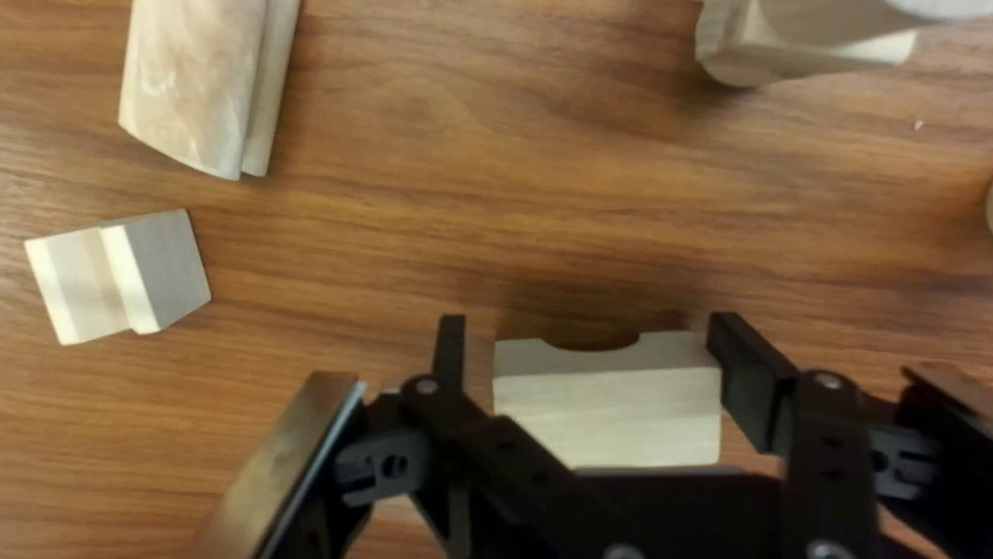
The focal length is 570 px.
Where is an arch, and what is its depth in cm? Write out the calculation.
Position in the image: (608, 416)
Opposite edges: (494, 407), (720, 396)
Apparent span = √((720 - 494)² + (407 - 396)²) = 226 px
True span ≈ 6.1 cm
Depth = focal length · true span / apparent span = 570 · 6.1 / 226 = 15.4 cm
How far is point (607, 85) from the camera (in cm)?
16.6
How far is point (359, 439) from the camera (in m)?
0.110
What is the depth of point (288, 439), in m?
0.100
